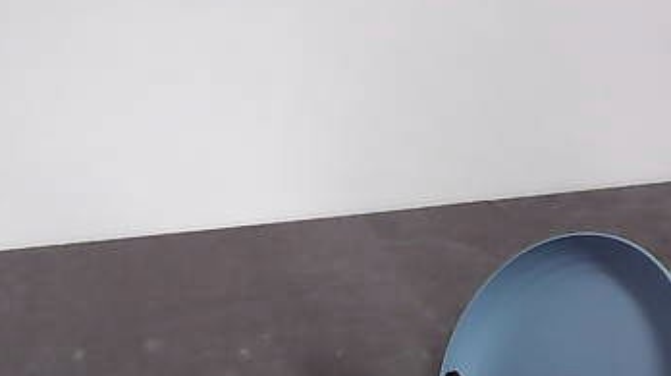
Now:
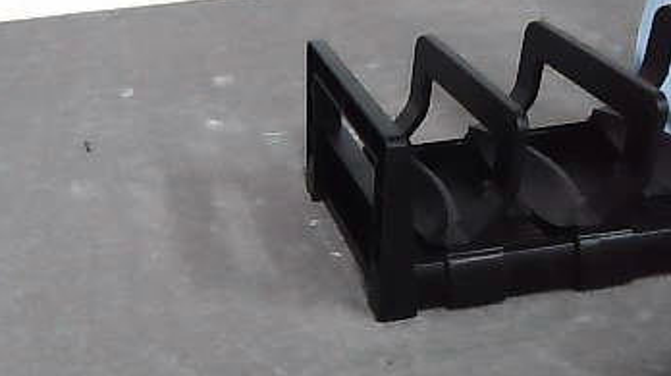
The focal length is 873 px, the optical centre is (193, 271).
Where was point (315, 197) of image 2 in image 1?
out of view
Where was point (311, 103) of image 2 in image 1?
out of view
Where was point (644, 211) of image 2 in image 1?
out of view
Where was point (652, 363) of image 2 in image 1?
out of view
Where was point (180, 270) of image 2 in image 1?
out of view
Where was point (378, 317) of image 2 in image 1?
out of view
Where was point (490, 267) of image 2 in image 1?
out of view
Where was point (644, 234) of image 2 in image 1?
out of view
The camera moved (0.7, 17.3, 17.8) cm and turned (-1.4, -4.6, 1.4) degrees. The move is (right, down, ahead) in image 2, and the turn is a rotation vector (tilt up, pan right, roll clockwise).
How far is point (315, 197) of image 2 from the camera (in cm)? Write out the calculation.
In image 1: out of view, so can't triangulate
Depth by eye ≈ 43.2 cm
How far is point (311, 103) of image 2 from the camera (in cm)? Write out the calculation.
In image 1: out of view, so can't triangulate
Depth by eye ≈ 41.5 cm
